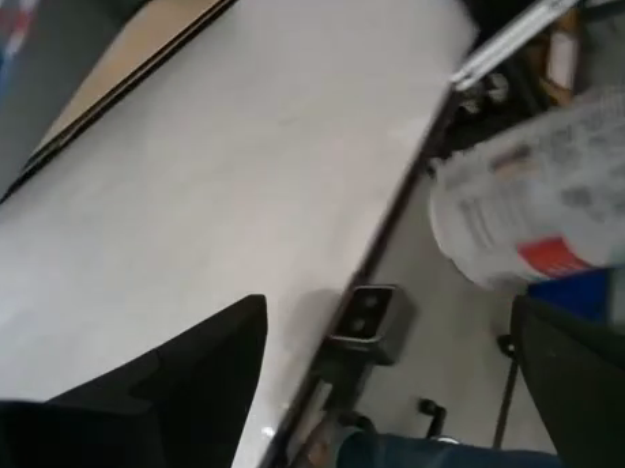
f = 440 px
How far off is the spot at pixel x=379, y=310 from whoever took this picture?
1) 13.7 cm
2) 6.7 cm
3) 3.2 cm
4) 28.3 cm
4)
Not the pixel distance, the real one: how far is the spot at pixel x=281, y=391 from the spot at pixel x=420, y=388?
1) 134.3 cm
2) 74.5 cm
1)
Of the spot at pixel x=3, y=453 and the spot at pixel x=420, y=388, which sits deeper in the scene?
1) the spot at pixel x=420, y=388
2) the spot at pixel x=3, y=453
1)
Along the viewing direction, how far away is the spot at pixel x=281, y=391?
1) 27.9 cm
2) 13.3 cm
1)
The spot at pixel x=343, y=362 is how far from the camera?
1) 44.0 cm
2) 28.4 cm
2)
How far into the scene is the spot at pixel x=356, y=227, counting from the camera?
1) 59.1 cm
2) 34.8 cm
2)
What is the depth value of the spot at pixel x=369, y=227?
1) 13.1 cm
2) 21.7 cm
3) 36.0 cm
3)
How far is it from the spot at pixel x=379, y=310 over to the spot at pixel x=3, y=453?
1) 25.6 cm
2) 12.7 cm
1)
